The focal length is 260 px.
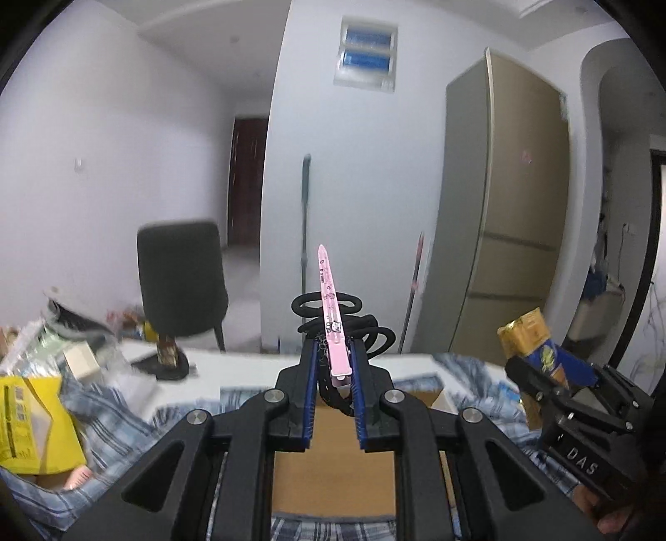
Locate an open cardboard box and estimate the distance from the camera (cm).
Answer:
(333, 458), 26.1 cm

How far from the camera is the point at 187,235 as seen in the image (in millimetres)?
833

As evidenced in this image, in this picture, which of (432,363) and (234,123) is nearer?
(432,363)

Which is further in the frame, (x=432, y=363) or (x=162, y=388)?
(x=432, y=363)

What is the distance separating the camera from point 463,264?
999 millimetres

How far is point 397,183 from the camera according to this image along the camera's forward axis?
1.247 meters

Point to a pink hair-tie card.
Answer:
[333, 321]

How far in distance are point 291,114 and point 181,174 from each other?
6.123 feet

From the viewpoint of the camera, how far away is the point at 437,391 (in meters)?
0.336

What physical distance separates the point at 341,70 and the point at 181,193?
2.165 metres

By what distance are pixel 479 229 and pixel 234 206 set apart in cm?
371.4

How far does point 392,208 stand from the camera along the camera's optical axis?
1.293m

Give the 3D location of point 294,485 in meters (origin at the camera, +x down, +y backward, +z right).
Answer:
(0.231, -0.218, -0.043)

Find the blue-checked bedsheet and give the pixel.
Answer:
[108, 420]

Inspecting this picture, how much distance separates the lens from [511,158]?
2.384 ft

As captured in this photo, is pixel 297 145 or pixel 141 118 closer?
pixel 297 145

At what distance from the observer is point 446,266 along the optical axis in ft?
3.839

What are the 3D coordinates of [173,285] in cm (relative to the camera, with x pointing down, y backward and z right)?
(1.9, -88.1, -63.5)

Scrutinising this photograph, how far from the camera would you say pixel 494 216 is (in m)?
0.815

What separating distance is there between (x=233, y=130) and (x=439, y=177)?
3525 millimetres
